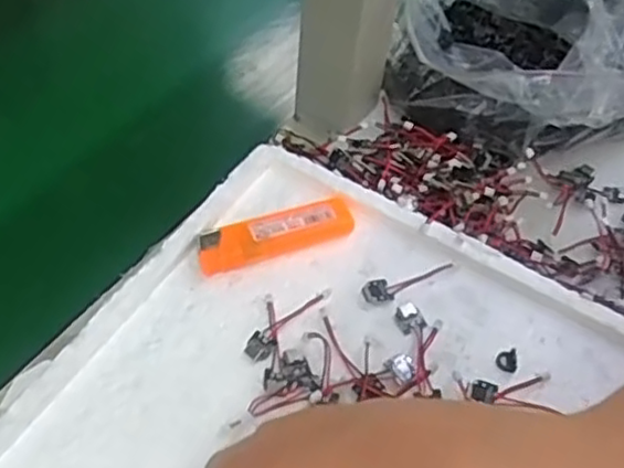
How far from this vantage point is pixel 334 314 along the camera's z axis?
0.348 metres

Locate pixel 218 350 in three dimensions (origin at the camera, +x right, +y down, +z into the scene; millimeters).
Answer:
(-44, 54, 336)

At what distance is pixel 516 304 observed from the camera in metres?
0.361

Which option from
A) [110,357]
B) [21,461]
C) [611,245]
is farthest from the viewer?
[611,245]

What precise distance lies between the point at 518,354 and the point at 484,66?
6.93 inches

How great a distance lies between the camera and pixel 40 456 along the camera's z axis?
0.988ft

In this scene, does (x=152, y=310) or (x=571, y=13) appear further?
(x=571, y=13)

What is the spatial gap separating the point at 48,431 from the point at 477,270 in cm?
21.5

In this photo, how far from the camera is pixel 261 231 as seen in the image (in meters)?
0.363

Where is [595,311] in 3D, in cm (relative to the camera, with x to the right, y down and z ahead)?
(13.5, 3.7, 35.4)

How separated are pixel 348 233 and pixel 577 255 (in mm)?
126

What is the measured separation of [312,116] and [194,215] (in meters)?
0.121

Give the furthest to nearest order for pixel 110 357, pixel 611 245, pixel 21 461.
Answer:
pixel 611 245, pixel 110 357, pixel 21 461

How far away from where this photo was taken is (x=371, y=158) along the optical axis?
1.390ft

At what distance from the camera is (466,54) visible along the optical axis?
0.435 meters

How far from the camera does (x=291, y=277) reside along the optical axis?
361 millimetres

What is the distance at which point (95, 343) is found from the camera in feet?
1.081

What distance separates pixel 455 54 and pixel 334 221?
5.45 inches

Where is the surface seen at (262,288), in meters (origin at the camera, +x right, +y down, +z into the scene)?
(-0.024, 0.027, 0.356)

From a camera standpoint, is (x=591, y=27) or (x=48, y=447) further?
(x=591, y=27)

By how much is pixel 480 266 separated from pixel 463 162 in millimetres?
79

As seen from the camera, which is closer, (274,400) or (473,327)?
(274,400)

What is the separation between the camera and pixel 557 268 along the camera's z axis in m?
0.391
